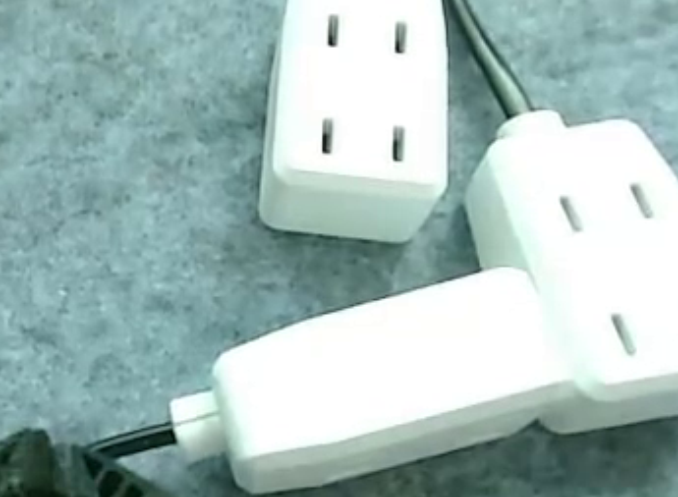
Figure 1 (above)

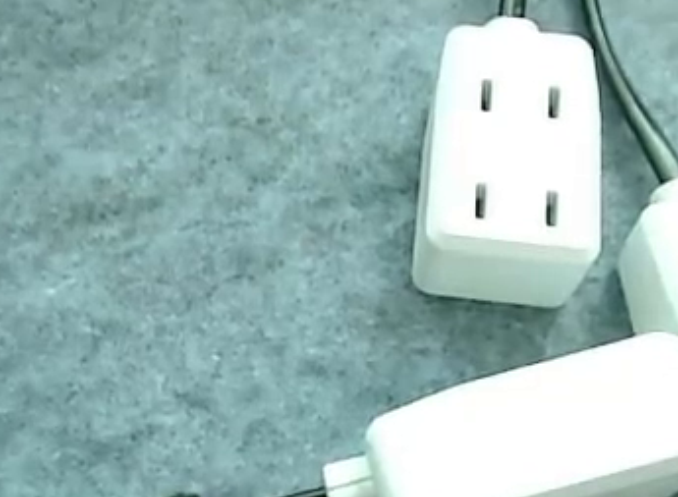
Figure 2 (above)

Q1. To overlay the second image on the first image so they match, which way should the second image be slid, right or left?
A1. Left

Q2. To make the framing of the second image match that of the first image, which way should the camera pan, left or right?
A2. Right

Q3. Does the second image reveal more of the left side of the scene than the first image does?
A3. Yes

